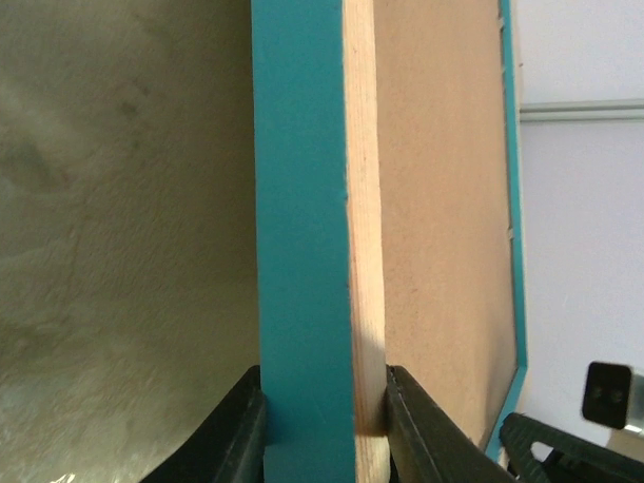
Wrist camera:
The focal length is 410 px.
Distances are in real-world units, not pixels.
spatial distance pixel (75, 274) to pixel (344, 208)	7.1 cm
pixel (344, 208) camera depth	7.2 cm
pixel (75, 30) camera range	9.3 cm
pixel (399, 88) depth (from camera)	15.8 cm
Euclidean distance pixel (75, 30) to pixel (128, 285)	6.3 cm
